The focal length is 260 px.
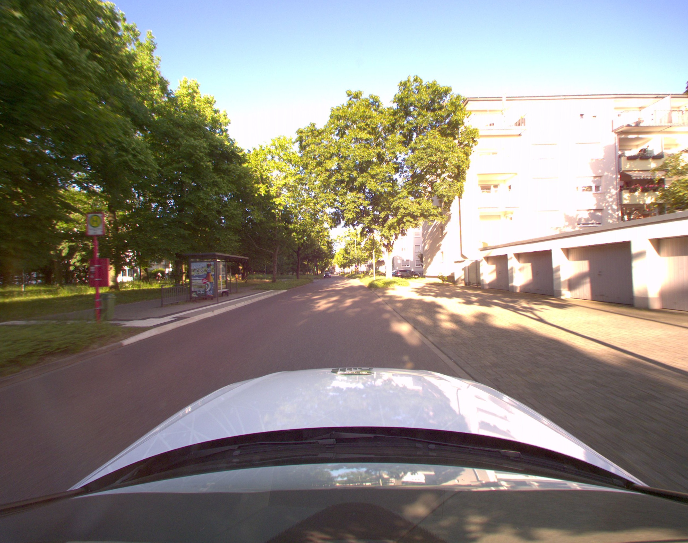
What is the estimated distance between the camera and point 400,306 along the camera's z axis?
10.4 m

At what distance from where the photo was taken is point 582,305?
26.9ft

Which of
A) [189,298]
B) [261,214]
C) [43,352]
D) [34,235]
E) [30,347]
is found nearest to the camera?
[30,347]

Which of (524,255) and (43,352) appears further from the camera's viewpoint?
(524,255)

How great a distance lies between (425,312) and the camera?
8682 millimetres

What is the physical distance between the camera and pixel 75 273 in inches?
1576

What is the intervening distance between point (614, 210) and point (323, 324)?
27534 millimetres

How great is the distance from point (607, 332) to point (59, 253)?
57.5ft

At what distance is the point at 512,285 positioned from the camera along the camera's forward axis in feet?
42.6

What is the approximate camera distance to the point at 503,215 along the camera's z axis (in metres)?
22.5

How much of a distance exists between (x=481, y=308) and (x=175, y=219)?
739 inches

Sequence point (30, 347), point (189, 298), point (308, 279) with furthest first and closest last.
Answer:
point (308, 279) > point (189, 298) > point (30, 347)

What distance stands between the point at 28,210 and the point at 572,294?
18855 millimetres

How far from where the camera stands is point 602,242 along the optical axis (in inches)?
333

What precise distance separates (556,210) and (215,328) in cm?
2621

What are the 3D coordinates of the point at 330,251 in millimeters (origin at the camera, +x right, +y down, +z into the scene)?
(-4688, -4623, 65054)

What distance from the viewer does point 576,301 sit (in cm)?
880

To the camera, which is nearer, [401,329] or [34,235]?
[401,329]

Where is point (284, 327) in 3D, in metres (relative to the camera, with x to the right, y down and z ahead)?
(-1.75, 1.53, 7.00)

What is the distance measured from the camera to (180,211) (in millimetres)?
17553

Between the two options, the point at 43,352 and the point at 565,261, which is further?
the point at 565,261

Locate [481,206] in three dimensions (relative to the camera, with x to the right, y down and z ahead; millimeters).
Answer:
(10729, -5065, 20839)

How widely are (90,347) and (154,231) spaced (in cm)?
1307
